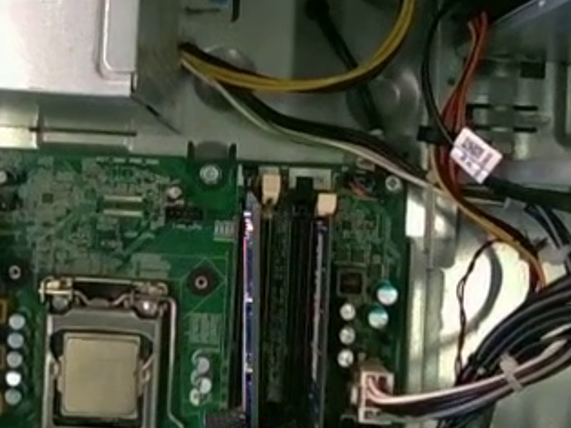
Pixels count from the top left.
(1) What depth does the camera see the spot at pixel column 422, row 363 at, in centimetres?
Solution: approx. 30.3 cm
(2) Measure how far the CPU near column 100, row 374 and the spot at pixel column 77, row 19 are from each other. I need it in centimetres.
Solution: approx. 17.5 cm
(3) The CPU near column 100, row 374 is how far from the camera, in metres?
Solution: approx. 0.281 m
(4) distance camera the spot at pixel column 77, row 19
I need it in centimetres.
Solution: approx. 14.2 cm
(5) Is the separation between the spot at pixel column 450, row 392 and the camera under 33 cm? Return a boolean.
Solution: true
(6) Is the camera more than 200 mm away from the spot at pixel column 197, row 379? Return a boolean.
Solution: true
